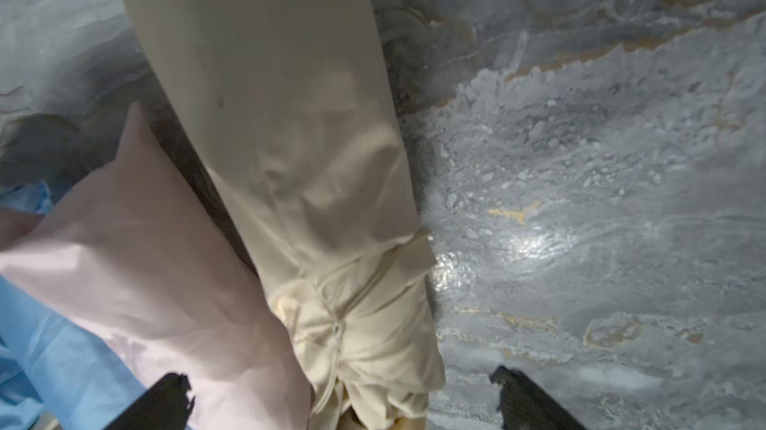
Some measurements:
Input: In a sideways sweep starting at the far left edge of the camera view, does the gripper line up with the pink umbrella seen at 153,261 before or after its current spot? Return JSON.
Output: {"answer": "before"}
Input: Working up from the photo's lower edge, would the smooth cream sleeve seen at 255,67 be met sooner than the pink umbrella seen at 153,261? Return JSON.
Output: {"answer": "no"}
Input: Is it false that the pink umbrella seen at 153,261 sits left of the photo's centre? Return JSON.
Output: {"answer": "no"}
